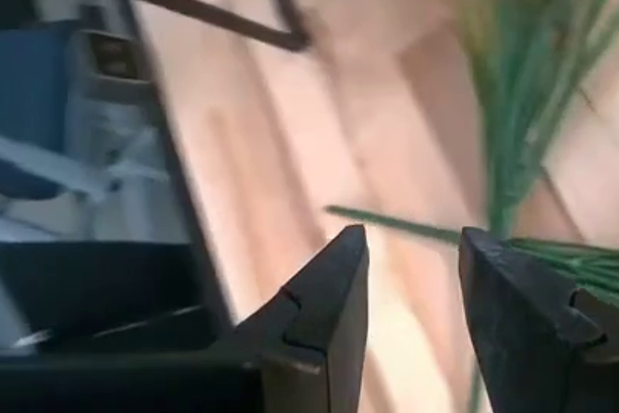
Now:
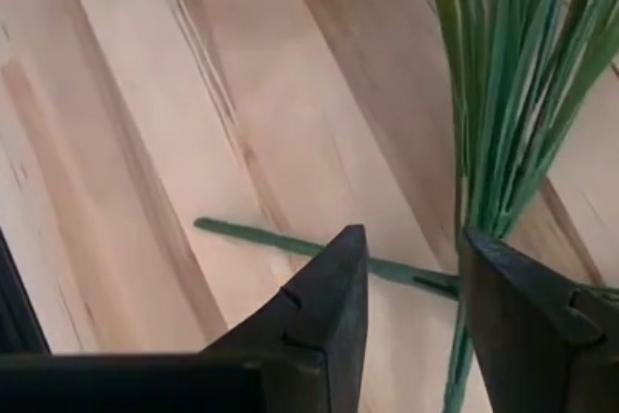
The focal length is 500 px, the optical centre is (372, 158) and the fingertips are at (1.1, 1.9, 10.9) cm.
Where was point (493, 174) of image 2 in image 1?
[506, 168]
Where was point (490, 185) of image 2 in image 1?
[504, 175]
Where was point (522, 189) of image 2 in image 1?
[526, 178]
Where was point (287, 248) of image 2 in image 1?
[382, 223]
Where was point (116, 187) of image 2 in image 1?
[275, 189]
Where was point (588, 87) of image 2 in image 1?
[565, 105]
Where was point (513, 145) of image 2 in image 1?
[517, 148]
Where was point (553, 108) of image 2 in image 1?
[544, 123]
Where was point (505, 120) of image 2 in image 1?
[511, 132]
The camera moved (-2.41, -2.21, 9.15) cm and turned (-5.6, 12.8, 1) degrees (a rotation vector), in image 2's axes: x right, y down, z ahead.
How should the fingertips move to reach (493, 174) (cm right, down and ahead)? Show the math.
Same point in image 1: (506, 168)
Lens distortion: small
Without the rotation = (506, 168) rotated by (5.6, -12.8, -1) degrees = (391, 118)
Parallax in x = 391 - 493 = -102 px
Pixels from centre = 391 - 372 = 19 px
Depth = (focal length * move right - pixels from centre * move ahead) / parallax = (500 * (-2.41) - 19 * 9.15) / (-102) = (-1205 - 173.85) / (-102) = -1378.85 / (-102) = 13.5 cm
Right of the camera = (x - centre x) * depth / focal length = (493 - 372) * 13.5 / 500 = 3.3 cm
Down from the camera = (y - centre y) * depth / focal length = (174 - 158) * 13.5 / 500 = 0.4 cm
Offset = (right, down, depth) - fingertips = (3.3, 0.4, 13.5) - (1.1, 1.9, 10.9) = (2.2, -1.5, 2.6) cm
Between the fingers? no
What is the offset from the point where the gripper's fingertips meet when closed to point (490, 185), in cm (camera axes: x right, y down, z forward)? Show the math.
Same point in image 1: (504, 175)
Lens distortion: small
Without the rotation = (504, 175) rotated by (5.6, -12.8, -1) degrees = (389, 125)
Parallax in x = 389 - 490 = -101 px
Pixels from centre = 389 - 372 = 17 px
Depth = (focal length * move right - pixels from centre * move ahead) / parallax = (500 * (-2.41) - 17 * 9.15) / (-101) = (-1205 - 155.55) / (-101) = -1360.55 / (-101) = 13.5 cm
Right of the camera = (x - centre x) * depth / focal length = (490 - 372) * 13.5 / 500 = 3.2 cm
Down from the camera = (y - centre y) * depth / focal length = (185 - 158) * 13.5 / 500 = 0.7 cm
Offset = (right, down, depth) - fingertips = (3.2, 0.7, 13.5) - (1.1, 1.9, 10.9) = (2.1, -1.2, 2.6) cm
Between the fingers? no
